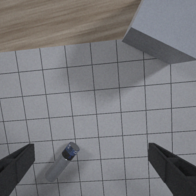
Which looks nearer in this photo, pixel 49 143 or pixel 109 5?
pixel 109 5

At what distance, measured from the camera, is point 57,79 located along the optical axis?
17.0 cm

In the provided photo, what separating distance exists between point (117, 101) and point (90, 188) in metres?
0.11

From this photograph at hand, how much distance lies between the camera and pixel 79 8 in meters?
0.16

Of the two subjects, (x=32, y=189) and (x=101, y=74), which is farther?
(x=32, y=189)

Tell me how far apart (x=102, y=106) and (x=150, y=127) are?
60mm

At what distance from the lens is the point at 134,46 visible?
159 mm

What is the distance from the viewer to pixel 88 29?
164 millimetres

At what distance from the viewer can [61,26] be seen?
0.16 m

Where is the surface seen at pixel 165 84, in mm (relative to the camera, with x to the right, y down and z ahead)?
(74, -15, 171)

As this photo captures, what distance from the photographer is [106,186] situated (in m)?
0.19

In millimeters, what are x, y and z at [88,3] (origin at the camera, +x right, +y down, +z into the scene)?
(-10, -99, 160)

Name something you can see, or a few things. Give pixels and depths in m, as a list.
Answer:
- block (174, 28): 0.116 m
- battery (61, 162): 0.169 m

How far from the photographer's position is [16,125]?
0.586ft

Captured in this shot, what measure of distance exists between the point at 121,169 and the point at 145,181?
32mm

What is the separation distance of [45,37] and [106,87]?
8.6 cm

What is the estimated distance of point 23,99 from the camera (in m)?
0.17
